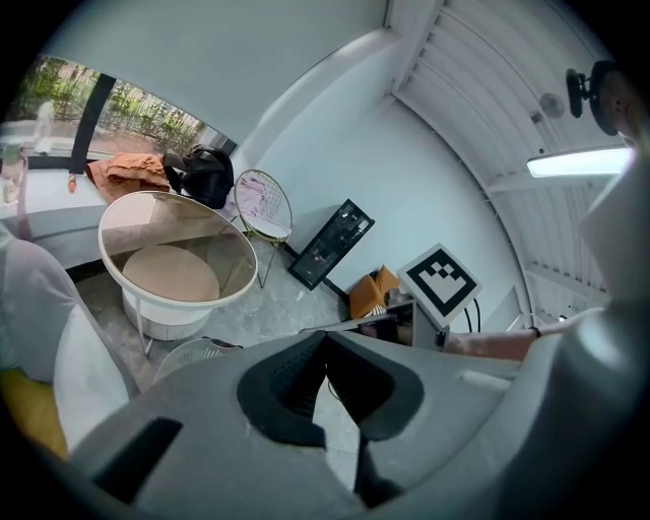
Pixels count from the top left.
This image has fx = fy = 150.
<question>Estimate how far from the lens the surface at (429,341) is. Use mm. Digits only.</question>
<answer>103</answer>
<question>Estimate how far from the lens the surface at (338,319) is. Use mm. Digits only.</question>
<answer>1726</answer>
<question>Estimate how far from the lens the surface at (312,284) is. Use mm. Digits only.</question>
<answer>1826</answer>
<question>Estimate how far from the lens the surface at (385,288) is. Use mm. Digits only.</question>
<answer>1938</answer>
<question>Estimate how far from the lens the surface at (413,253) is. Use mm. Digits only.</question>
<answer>2061</answer>
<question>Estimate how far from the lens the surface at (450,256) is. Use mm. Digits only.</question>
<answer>136</answer>
